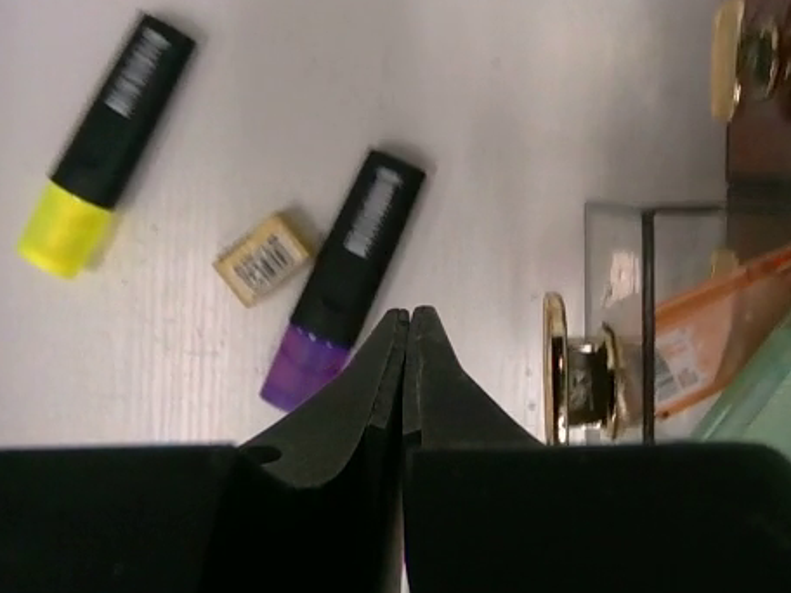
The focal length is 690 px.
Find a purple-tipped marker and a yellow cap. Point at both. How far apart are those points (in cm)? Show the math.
Purple-tipped marker: pixel (335, 300), depth ≈ 25.6 cm
Yellow cap: pixel (65, 231), depth ≈ 25.9 cm
Offset across the image ≈ 10.7 cm
Depth offset = 25.9 − 25.6 = 0.3 cm
Total distance = √(offset across the image² + depth offset²) = √(10.7² + 0.3²) = 10.7 cm
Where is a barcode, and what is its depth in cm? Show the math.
Location: (266, 264)
Edge pixels: (244, 284), (286, 247)
Apparent size = √((286 − 244)² + (284 − 247)²) = 56 px
Actual size ≈ 2.1 cm
Distance from the camera = focal length × actual size ÷ apparent size = 690 × 2.1 ÷ 56 = 25.9 cm
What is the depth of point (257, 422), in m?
0.28
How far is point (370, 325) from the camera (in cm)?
27.2
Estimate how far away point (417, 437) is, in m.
0.08
